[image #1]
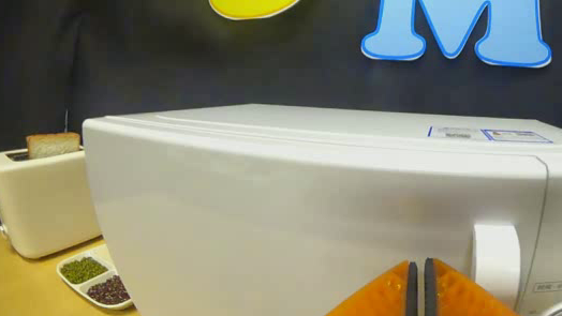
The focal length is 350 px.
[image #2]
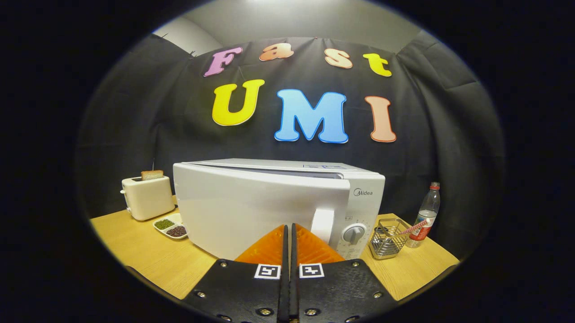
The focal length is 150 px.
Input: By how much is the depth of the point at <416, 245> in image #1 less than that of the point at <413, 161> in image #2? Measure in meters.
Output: 0.431 meters
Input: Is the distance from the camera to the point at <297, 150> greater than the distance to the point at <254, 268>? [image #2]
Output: yes
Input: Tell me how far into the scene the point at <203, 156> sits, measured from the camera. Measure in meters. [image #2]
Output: ~0.697 meters
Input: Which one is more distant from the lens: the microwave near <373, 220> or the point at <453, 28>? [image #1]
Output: the point at <453, 28>
